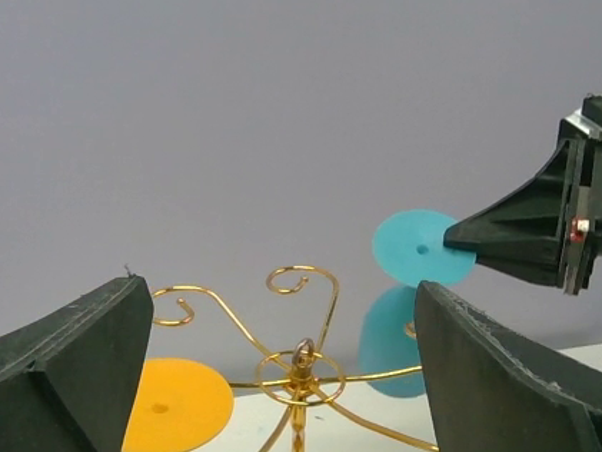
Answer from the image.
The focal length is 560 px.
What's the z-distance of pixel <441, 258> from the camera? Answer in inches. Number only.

15.6

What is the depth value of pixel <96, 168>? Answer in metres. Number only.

0.674

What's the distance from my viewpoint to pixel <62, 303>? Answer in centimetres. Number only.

73.0

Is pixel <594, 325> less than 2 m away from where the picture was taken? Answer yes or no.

Yes.

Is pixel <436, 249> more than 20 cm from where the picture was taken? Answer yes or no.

Yes.

